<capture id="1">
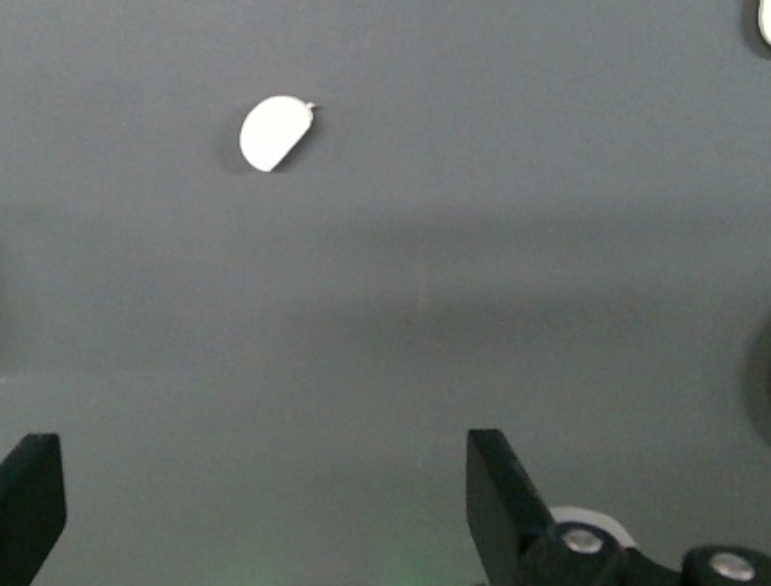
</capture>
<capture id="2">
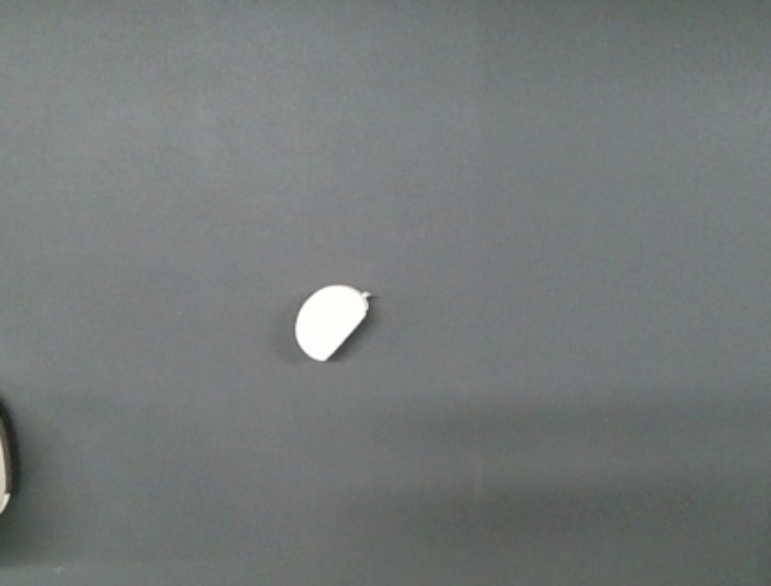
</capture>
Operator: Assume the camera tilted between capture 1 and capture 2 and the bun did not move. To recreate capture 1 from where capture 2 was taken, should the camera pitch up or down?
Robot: down
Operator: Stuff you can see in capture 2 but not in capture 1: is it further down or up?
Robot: up
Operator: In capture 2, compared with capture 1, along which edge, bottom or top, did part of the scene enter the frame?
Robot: top
